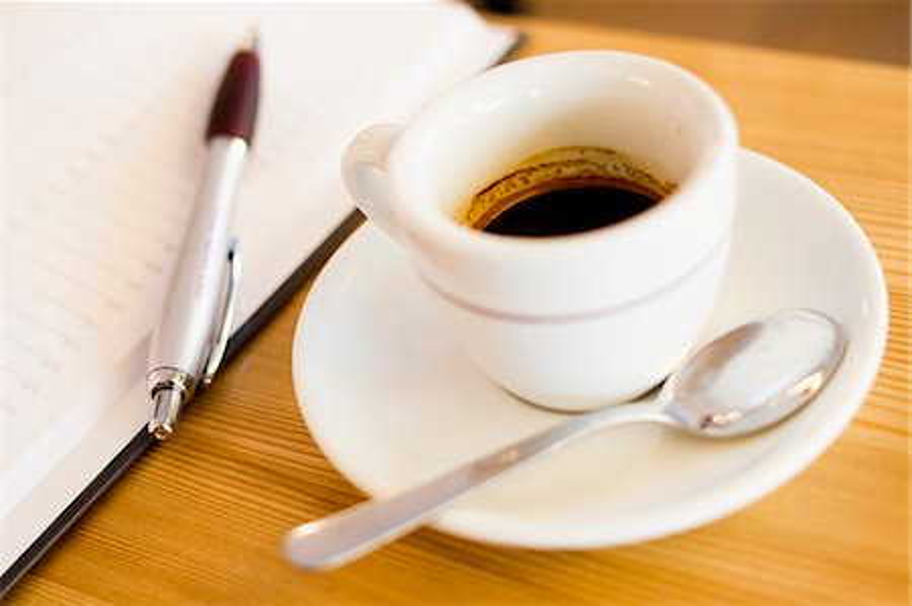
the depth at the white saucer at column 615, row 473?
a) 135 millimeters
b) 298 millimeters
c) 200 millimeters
b
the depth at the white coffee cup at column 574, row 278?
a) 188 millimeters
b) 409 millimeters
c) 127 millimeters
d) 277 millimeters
d
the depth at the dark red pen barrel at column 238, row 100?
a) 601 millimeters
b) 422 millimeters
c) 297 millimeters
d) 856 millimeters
b
